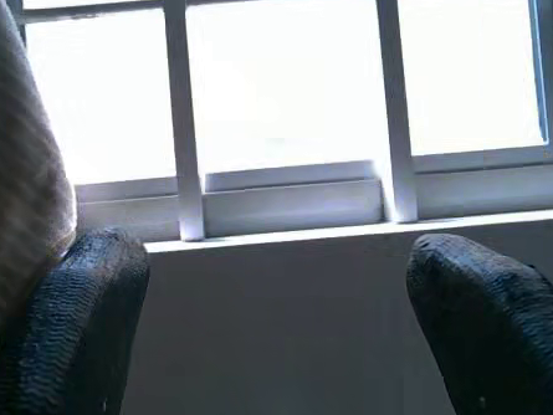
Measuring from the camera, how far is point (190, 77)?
41.3 cm

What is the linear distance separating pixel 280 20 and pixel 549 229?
0.28 m

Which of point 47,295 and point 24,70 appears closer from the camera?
point 47,295

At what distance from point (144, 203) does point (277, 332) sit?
165 mm

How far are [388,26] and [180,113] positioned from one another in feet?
0.61

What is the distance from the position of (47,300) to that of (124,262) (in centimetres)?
1.9

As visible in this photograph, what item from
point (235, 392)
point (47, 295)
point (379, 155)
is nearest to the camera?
point (47, 295)

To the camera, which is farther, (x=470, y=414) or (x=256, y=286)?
(x=256, y=286)

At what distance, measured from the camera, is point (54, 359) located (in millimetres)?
60

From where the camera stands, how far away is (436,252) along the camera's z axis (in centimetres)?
9.3

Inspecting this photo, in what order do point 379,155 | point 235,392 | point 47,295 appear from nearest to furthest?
1. point 47,295
2. point 235,392
3. point 379,155

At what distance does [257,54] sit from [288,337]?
247 millimetres

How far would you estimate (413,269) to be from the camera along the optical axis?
0.10 meters

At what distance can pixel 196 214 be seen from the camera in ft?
1.35

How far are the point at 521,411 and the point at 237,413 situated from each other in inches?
12.52

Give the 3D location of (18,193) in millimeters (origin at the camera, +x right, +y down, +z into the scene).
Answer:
(-188, -10, 358)

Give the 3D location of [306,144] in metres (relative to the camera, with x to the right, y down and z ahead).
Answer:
(0.026, -0.056, 0.456)

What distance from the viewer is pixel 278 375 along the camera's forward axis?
0.36 metres

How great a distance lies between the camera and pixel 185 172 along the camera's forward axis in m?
0.41

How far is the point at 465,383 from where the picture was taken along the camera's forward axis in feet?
0.28

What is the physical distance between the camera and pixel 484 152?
456 mm

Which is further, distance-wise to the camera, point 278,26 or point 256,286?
point 278,26

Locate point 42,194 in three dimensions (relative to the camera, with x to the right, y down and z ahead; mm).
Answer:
(-172, -9, 364)
